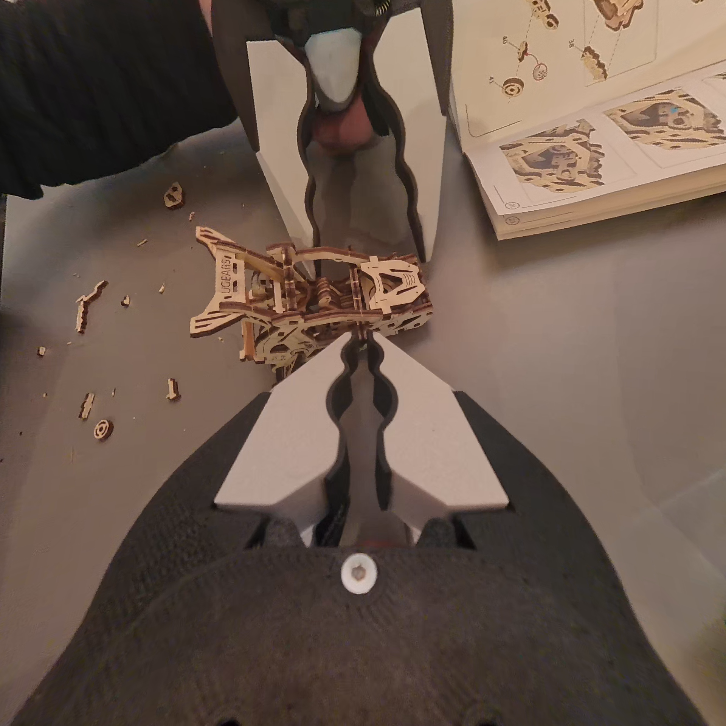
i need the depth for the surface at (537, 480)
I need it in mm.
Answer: That's 69 mm.
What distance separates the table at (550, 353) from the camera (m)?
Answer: Somewhere near 0.145 m.
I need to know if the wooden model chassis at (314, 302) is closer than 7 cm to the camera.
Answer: no
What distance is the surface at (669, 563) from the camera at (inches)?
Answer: The camera is 4.3 in from the surface at (669, 563).
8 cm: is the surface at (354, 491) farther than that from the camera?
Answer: yes
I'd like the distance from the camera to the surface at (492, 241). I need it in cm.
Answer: 17.4 cm, roughly.
